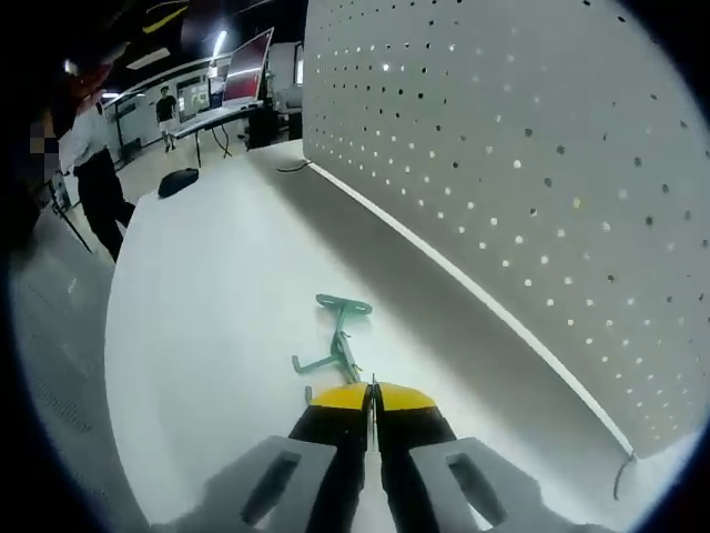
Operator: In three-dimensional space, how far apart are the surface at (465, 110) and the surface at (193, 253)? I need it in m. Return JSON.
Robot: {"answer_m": 0.308}
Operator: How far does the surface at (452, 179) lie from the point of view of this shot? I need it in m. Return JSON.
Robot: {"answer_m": 0.181}
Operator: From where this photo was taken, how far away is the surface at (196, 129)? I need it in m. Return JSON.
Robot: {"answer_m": 0.385}
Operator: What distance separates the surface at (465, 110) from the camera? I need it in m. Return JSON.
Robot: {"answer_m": 0.138}
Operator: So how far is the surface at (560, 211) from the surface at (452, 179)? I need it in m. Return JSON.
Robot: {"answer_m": 0.096}
